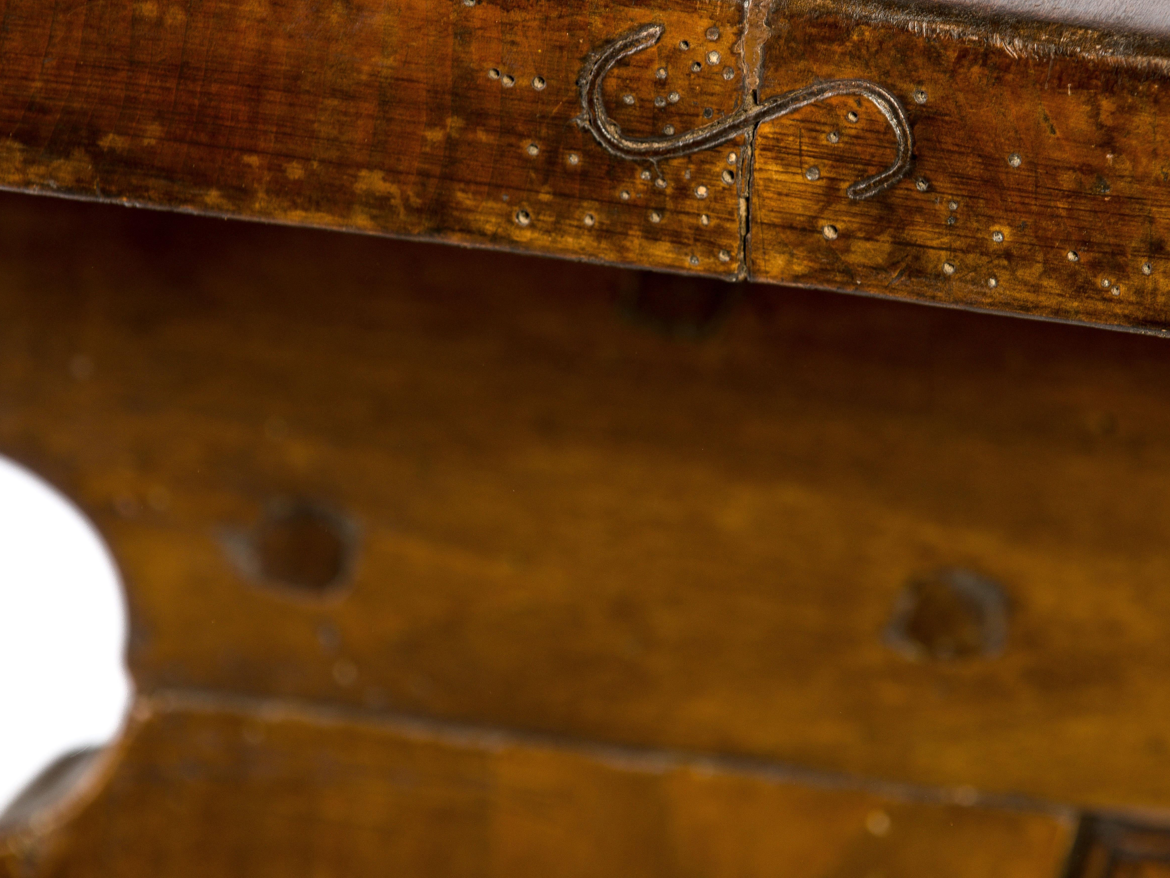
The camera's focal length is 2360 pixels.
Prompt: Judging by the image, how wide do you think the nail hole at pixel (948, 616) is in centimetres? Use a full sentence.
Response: Edge to edge, the nail hole at pixel (948, 616) spans 1.7 centimeters.

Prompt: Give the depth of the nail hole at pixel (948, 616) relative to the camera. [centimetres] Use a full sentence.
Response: The depth of the nail hole at pixel (948, 616) is 32.7 centimeters.

